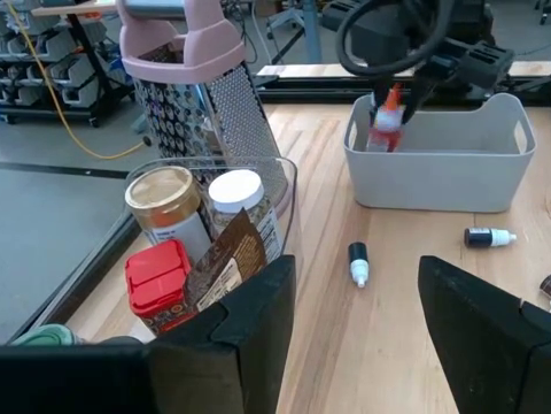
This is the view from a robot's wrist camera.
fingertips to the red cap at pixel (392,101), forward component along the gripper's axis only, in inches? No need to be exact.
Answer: About 11 inches.
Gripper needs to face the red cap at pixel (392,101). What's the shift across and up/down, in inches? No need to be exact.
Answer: Needs 2 inches right and 1 inch up to point at the red cap at pixel (392,101).
